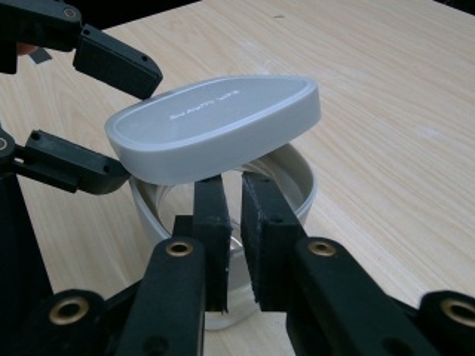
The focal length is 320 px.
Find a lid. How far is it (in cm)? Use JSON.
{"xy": [208, 119], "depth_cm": 13.3}
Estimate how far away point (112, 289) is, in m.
0.21
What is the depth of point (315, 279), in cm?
6.2
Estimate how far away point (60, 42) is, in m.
0.15
